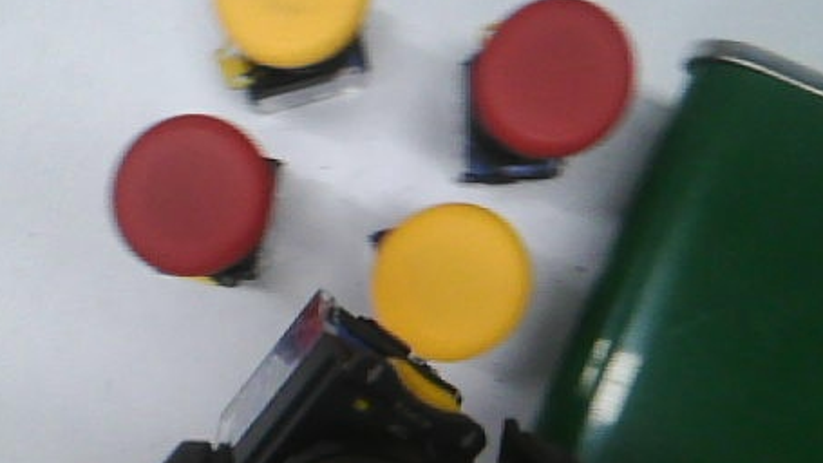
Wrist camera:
What gripper opening do I need for the red button at [554, 67] (cm)?
around 3.9 cm

Range to the red button at [554, 67] (cm)?
around 20.8 cm

